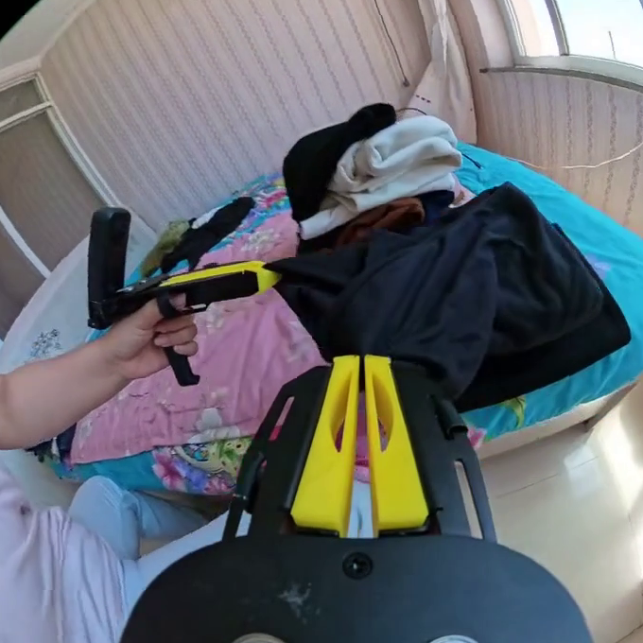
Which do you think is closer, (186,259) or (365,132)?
(365,132)

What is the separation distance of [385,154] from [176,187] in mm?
2395

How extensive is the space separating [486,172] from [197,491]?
4.008 ft

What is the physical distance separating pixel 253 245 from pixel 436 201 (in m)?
0.664

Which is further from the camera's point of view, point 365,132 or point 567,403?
point 365,132

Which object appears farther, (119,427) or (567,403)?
(119,427)

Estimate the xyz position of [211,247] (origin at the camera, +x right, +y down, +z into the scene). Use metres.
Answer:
(-0.547, -0.373, 1.258)

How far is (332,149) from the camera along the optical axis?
1.454 feet

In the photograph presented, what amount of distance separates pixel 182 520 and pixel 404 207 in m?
1.219

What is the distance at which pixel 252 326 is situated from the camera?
24.48 inches

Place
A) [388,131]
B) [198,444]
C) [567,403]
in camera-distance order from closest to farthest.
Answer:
[567,403] → [388,131] → [198,444]

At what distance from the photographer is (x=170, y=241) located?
1.687m

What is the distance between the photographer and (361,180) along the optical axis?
1.563 feet

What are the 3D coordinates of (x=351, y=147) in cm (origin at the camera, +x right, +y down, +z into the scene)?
(4.5, -31.5, 43.0)

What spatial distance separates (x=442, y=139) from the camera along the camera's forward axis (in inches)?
17.33

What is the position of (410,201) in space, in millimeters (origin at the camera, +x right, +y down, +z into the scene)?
(179, -255, 512)

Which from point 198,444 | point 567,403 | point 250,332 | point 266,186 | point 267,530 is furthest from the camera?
point 266,186

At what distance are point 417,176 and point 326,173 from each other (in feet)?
0.651

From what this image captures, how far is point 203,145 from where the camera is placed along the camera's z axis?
1.895 metres

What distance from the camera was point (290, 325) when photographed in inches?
21.94

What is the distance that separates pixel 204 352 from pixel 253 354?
0.654 ft

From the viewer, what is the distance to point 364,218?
50.9 centimetres

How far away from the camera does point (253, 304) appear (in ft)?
2.245
